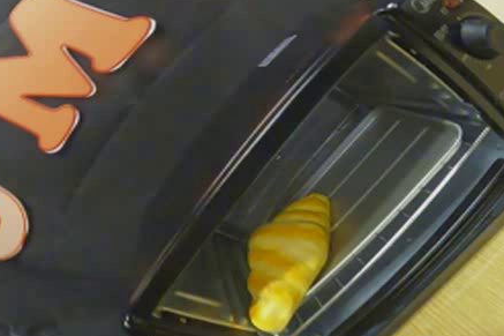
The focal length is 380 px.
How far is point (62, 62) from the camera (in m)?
0.51
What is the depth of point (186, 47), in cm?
57.4
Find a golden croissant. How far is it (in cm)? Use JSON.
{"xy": [292, 238], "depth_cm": 32.1}
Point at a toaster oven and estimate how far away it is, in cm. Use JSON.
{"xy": [405, 132], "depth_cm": 31.4}
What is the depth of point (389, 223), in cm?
27.3
